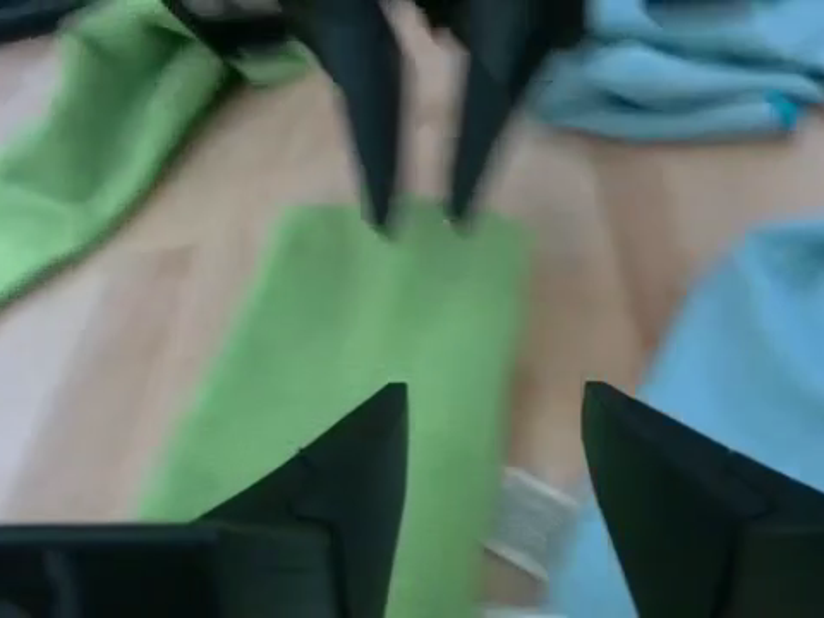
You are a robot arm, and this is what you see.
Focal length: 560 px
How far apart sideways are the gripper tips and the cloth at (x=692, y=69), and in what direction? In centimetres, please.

Right: 8.8 centimetres.

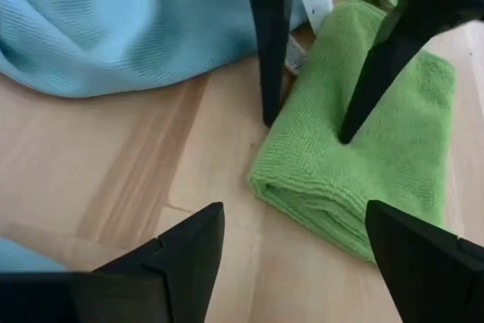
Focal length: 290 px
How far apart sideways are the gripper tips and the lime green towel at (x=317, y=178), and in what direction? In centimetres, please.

Right: 1.3 centimetres.

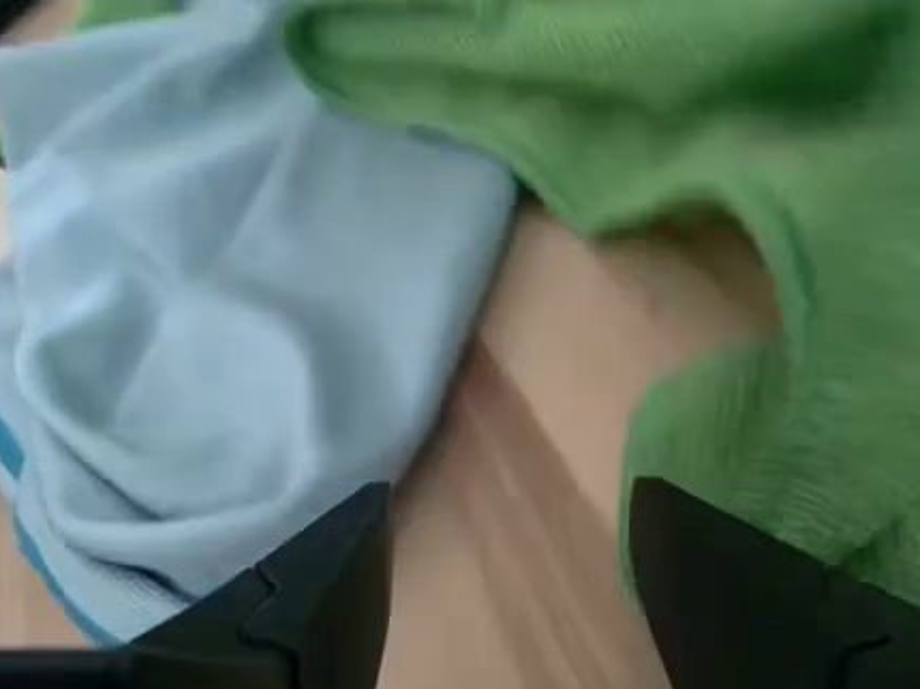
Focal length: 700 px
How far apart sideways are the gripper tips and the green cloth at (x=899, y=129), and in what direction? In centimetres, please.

Right: 7.0 centimetres.

